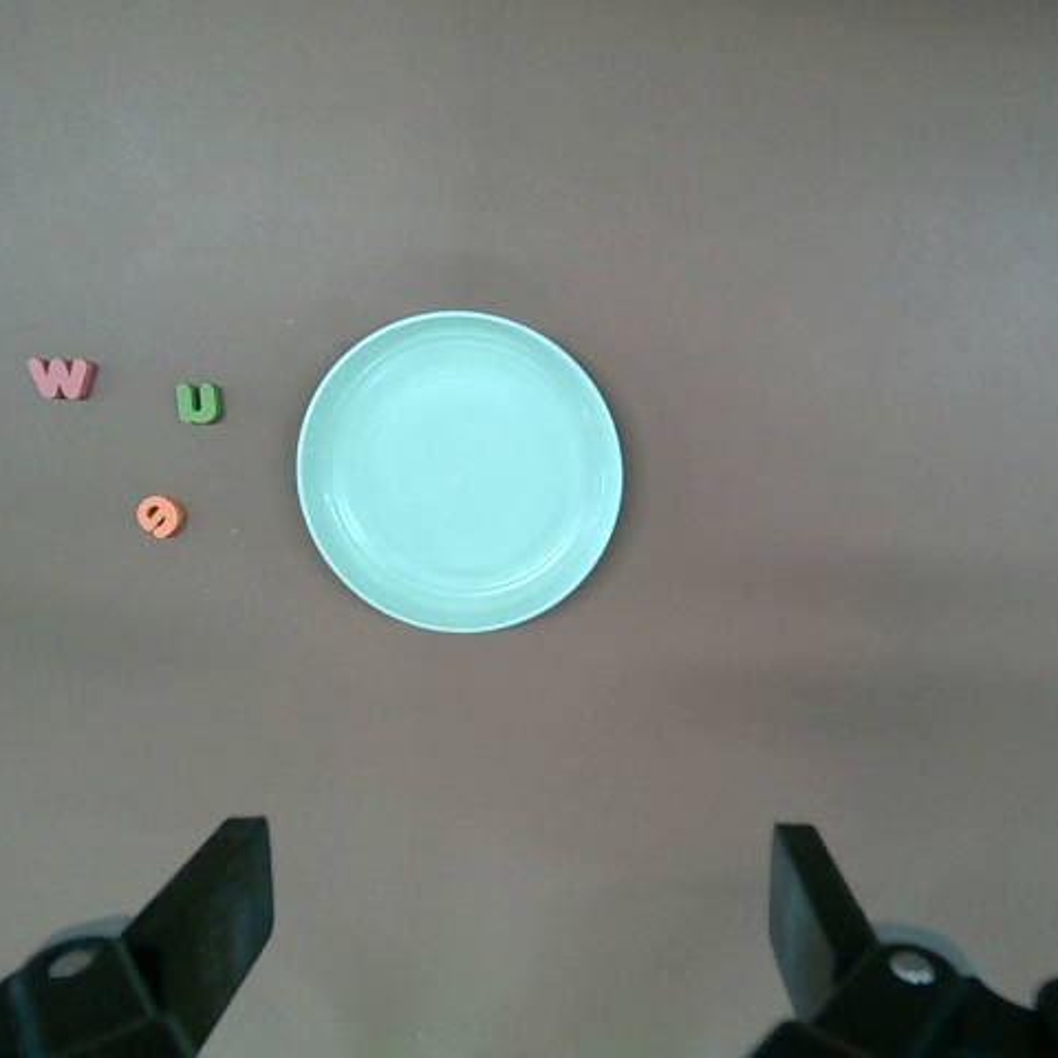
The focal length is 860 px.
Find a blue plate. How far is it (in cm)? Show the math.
Pixel: (459, 463)
Edge pixels: (298, 471), (620, 471)
Size in pixels = 620 - 298 = 322 px
Actual size ≈ 19.7 cm
Depth = focal length × actual size / size in pixels = 860 × 19.7 / 322 = 52.6 cm
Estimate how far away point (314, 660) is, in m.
0.57
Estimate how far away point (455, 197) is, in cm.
51.2
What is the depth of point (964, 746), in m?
0.59
